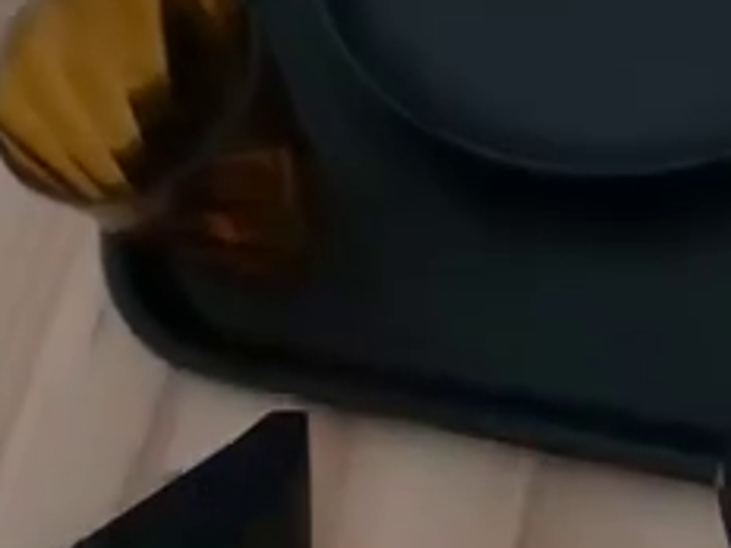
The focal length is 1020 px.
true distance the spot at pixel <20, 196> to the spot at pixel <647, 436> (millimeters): 261
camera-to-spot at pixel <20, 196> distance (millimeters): 420
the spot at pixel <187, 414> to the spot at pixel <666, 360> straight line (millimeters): 173
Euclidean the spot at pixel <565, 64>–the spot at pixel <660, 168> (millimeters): 62
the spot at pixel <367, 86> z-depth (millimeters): 370
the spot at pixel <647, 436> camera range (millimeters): 330
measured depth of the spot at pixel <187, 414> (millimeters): 377
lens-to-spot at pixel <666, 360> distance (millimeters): 347
